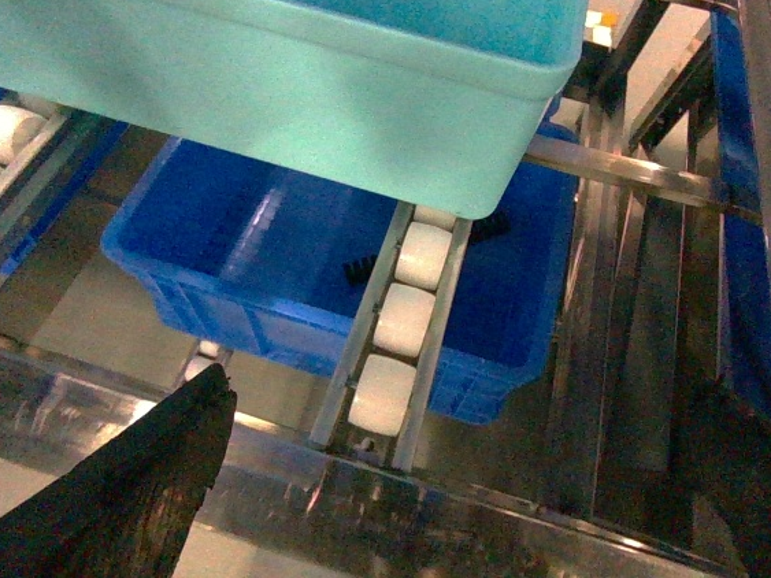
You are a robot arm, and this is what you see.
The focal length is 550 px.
I need to point straight at the turquoise bin. How much left/right, how much up/down?
Options: left by 0.7 inches, down by 1.4 inches | left by 0.7 inches, up by 1.4 inches
=> left by 0.7 inches, up by 1.4 inches
How much reach is still needed along the approach axis to get level with the turquoise bin?
Options: 1.5 inches | 4.8 inches | 2.2 inches | 3.3 inches
=> 4.8 inches
